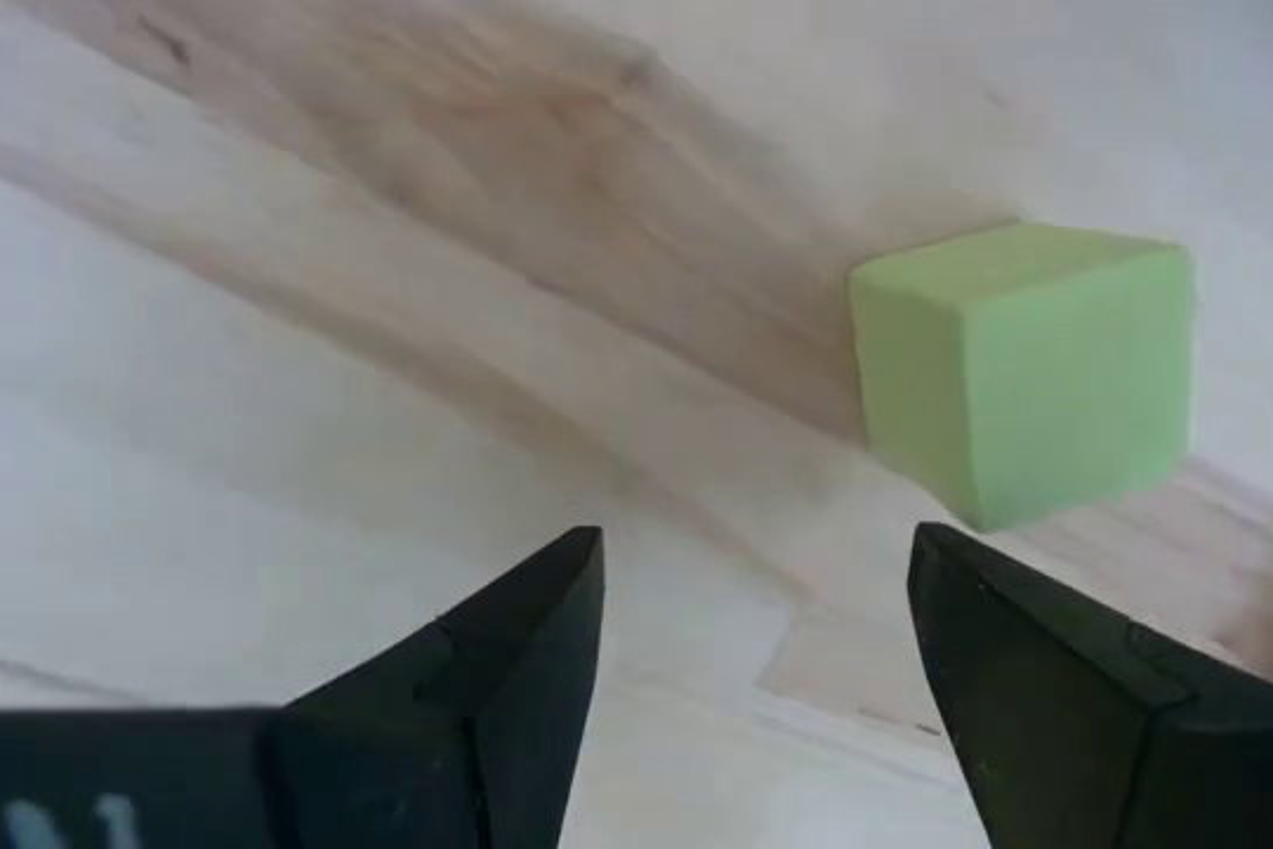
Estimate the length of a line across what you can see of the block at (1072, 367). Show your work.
Physical span ≈ 3.9 cm
Edge pixels: (864, 394), (1189, 353)
Span in pixels = √((1189 - 864)² + (394 - 353)²) = 328 px
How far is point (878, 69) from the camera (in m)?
0.099
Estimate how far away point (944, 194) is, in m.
0.107
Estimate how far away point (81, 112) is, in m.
0.082
